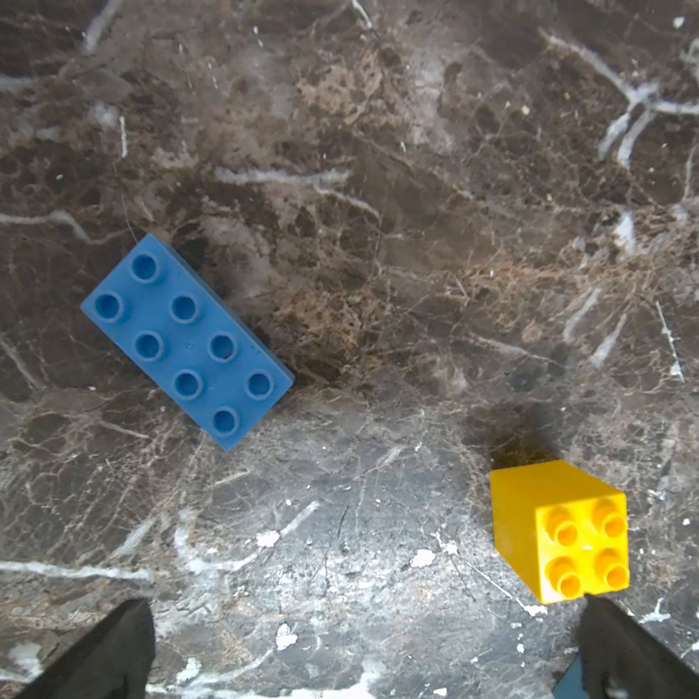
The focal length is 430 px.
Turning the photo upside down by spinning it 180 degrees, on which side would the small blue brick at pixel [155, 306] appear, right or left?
right
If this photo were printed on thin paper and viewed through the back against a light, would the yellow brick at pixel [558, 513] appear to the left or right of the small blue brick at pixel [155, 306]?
left
